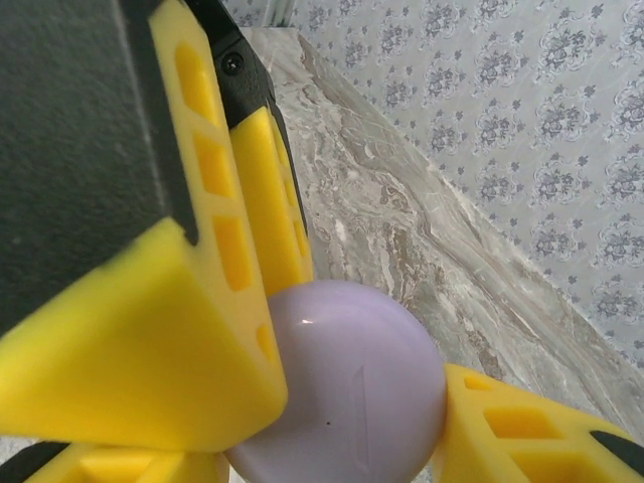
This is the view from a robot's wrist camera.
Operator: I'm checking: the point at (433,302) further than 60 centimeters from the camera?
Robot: No.
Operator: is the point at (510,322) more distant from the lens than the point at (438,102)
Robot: No.
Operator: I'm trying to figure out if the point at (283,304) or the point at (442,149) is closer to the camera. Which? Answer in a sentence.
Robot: In the comparison between the point at (283,304) and the point at (442,149), the closer to the camera is the point at (283,304).
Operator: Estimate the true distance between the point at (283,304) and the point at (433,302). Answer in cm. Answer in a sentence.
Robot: In the real scene, the point at (283,304) and the point at (433,302) are separated by 41.5 centimeters, point to point.
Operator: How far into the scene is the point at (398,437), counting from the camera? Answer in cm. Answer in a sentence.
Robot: The distance between the lens and the point at (398,437) is 7.3 centimeters.
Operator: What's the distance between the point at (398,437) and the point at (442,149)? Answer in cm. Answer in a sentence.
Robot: The point at (398,437) and the point at (442,149) sit about 63.2 centimeters from each other.
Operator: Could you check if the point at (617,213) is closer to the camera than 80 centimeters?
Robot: Yes.
